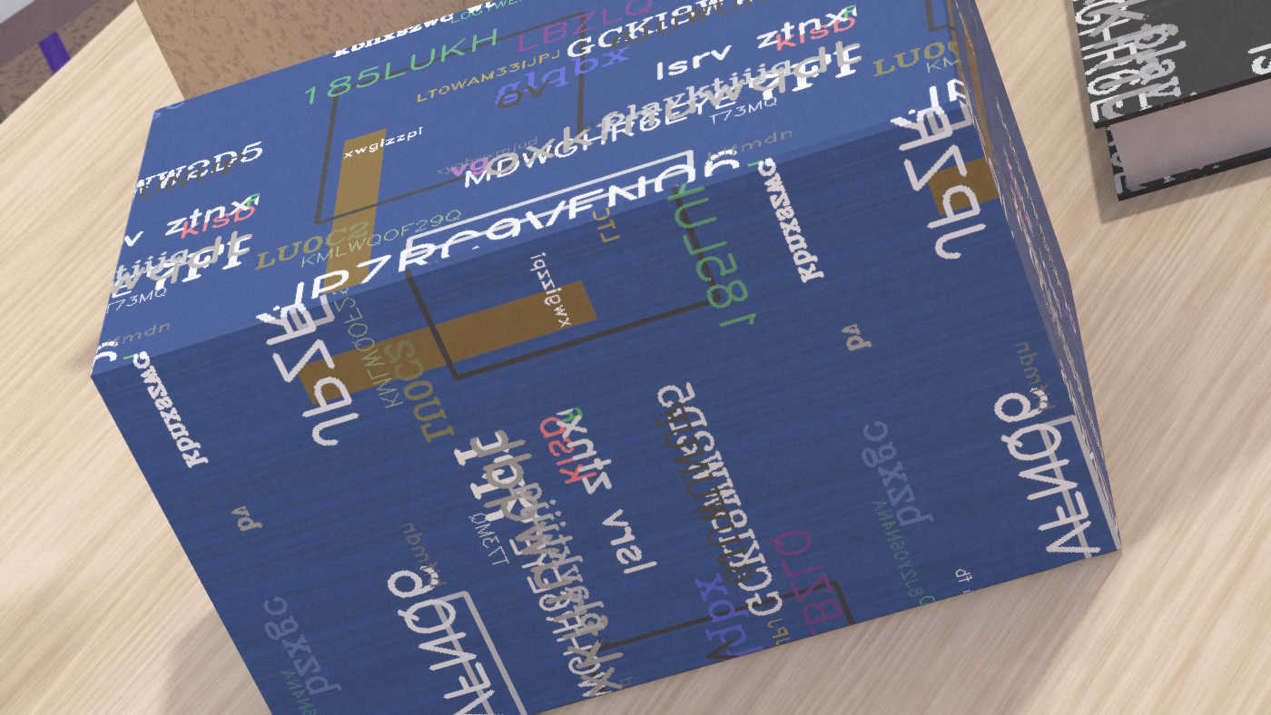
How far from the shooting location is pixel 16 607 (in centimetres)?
54.0

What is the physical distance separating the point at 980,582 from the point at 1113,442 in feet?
0.11

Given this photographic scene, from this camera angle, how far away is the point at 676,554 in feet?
1.49

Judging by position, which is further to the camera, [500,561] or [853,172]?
[500,561]

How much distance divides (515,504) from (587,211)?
1.77 inches

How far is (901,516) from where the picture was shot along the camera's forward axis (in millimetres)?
452

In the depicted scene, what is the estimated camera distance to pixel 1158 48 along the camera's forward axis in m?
0.53

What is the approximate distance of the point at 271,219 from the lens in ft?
1.49

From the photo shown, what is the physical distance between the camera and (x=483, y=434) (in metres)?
0.44

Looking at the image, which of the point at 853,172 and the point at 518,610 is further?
the point at 518,610

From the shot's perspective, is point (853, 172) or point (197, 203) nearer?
point (853, 172)

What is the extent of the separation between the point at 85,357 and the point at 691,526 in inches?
7.09

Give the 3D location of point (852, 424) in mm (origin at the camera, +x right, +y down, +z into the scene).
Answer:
(28, 9, 443)

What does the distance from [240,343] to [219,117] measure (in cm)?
5.9

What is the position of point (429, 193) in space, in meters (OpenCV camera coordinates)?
(-0.027, -0.021, 0.446)

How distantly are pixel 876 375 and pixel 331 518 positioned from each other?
74mm

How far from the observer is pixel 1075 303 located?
50.6 cm

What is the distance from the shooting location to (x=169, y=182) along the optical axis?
47.5cm

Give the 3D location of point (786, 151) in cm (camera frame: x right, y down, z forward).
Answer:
(1.9, -2.5, 42.2)

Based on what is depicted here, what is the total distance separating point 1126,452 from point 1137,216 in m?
0.06

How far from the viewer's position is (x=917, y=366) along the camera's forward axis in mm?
438
